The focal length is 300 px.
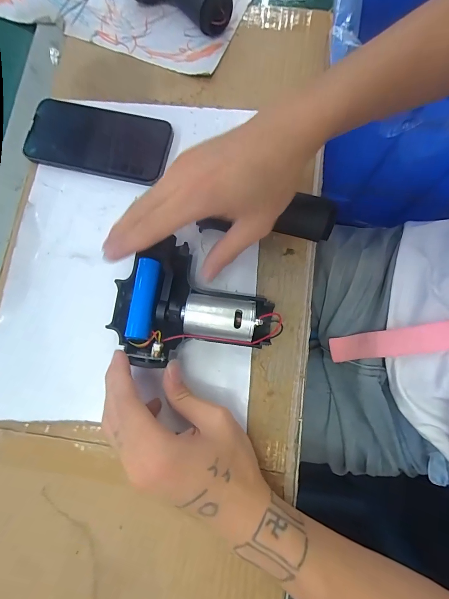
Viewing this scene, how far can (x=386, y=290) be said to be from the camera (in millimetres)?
385

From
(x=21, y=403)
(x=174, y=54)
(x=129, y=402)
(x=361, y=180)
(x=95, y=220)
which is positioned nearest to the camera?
(x=129, y=402)

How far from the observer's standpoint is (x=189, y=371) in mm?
276

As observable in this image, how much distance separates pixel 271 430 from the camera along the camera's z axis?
0.868 ft

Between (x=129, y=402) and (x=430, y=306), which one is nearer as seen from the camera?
(x=129, y=402)

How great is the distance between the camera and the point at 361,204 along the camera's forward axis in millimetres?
497

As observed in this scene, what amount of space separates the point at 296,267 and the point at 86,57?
13.12 inches

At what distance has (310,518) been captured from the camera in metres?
0.237

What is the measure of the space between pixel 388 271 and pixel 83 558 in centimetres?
43.4

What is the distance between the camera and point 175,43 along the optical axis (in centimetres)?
33.7

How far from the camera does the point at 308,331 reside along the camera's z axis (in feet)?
0.921

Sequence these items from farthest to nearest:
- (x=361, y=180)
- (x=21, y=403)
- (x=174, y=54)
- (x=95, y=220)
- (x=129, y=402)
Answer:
(x=361, y=180)
(x=174, y=54)
(x=95, y=220)
(x=21, y=403)
(x=129, y=402)

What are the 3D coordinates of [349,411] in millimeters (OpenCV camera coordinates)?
(161, 146, 391)

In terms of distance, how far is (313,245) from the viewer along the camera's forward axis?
0.970 feet

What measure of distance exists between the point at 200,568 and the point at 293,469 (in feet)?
0.355

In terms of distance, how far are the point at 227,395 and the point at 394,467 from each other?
0.276 metres

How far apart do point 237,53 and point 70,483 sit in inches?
18.13

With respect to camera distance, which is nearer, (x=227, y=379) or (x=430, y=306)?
(x=227, y=379)

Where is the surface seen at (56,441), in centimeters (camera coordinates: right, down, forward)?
(-14.7, 12.5, 26.4)

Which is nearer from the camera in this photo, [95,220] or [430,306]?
[95,220]

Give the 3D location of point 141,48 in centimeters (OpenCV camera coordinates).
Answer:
(-9.3, -28.1, 33.8)

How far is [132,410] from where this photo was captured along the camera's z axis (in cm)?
20.1

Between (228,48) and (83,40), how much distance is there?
0.164m
